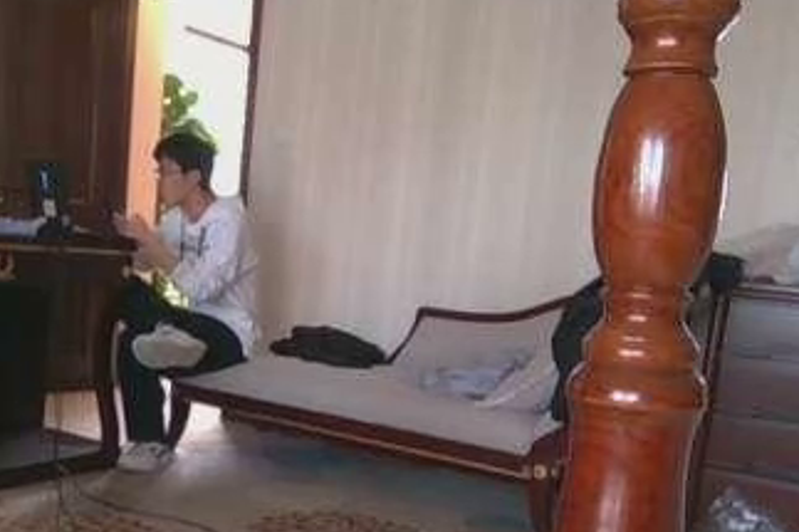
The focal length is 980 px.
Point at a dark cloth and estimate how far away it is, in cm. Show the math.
Position in the image: (327, 345)
Edge pixels: (287, 338), (384, 356)
Size in the image = sqrt((384 - 287)**2 + (356 - 338)**2) = 99 px
Actual size ~ 41.9 cm
Depth = focal length * actual size / size in the image = 980 * 41.9 / 99 = 414.8 cm
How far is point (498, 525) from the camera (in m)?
3.277
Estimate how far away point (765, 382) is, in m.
2.945
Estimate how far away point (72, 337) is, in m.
3.661
